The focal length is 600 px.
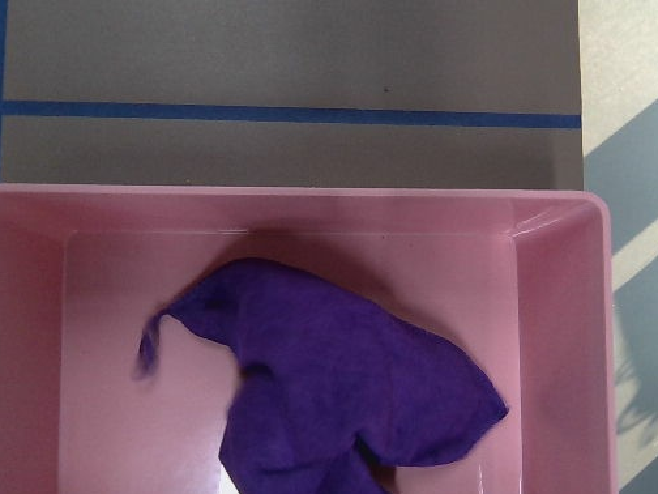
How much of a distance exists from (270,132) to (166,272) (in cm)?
11.7

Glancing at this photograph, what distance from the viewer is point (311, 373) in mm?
345

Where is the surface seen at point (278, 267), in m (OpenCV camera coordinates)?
(-0.032, 0.013, 0.379)

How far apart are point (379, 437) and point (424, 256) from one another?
0.407ft

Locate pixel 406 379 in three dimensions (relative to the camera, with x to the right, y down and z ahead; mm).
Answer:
(48, 81, 368)

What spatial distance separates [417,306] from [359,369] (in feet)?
0.249

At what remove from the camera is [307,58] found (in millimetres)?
420

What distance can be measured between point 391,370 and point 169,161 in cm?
20.0

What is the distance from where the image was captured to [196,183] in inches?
15.99

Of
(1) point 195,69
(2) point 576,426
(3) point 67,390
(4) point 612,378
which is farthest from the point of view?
(1) point 195,69

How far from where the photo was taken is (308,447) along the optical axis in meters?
0.344

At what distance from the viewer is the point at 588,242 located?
33.5cm

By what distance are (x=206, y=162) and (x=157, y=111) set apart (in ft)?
0.157

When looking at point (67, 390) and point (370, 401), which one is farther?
point (67, 390)

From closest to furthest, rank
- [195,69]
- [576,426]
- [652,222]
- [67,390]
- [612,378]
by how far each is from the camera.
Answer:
[612,378]
[576,426]
[67,390]
[195,69]
[652,222]

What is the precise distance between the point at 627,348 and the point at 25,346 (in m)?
1.154

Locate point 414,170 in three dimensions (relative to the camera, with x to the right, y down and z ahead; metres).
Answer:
(0.059, -0.053, 0.418)

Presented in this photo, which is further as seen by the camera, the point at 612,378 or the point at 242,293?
the point at 242,293

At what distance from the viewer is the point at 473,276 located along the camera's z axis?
1.348ft

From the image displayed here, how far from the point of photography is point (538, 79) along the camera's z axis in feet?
1.419

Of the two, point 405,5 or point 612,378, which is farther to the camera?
point 405,5

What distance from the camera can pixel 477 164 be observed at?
422 mm

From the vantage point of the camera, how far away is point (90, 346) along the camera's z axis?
1.271ft
